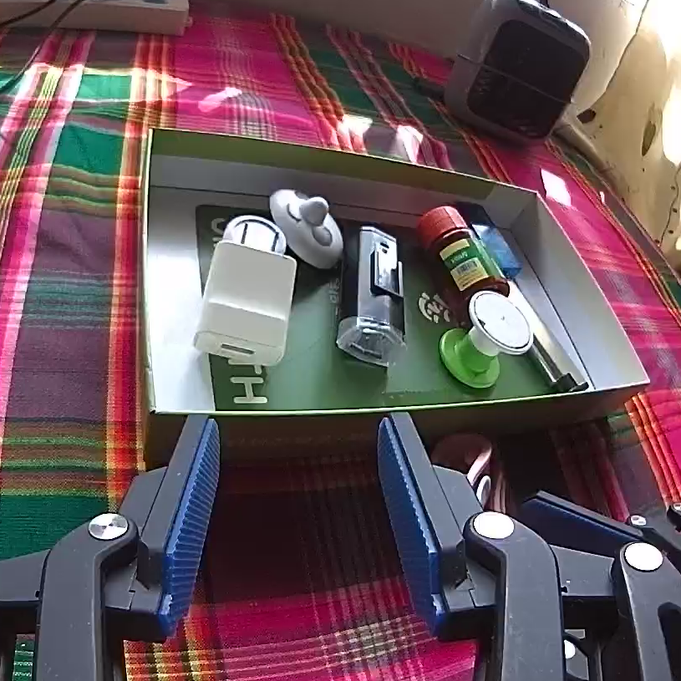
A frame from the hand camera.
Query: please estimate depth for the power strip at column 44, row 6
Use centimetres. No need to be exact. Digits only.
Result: 33
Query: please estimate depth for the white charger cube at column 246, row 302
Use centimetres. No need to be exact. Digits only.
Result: 19
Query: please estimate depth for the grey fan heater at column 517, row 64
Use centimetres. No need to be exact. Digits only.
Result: 39
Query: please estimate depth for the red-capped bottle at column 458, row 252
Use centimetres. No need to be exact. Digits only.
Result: 25
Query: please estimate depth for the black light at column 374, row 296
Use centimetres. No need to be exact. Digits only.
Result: 21
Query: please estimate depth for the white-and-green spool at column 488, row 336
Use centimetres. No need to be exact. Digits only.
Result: 20
